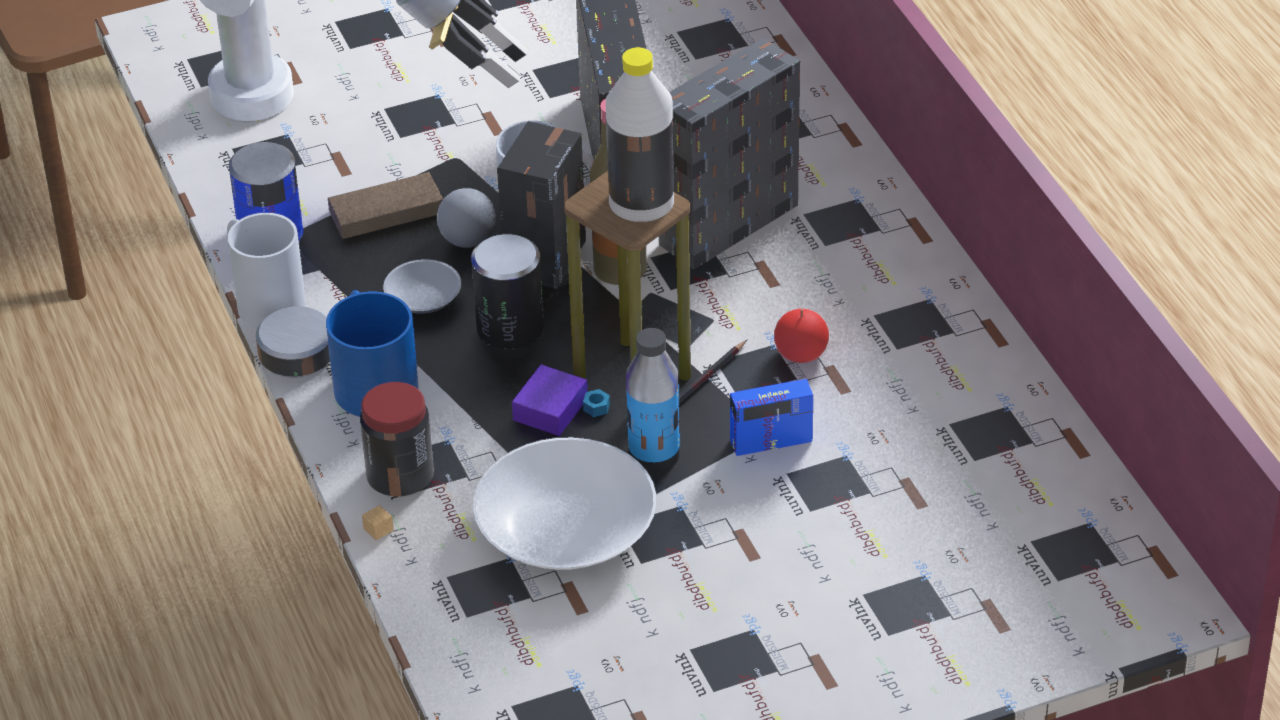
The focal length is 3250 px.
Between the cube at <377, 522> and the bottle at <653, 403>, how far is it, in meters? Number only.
0.31
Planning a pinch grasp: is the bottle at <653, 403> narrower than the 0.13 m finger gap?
Yes.
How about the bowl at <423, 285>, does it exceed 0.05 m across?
Yes.
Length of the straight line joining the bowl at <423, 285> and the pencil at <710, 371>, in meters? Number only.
0.35
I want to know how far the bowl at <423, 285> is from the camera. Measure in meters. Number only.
3.63
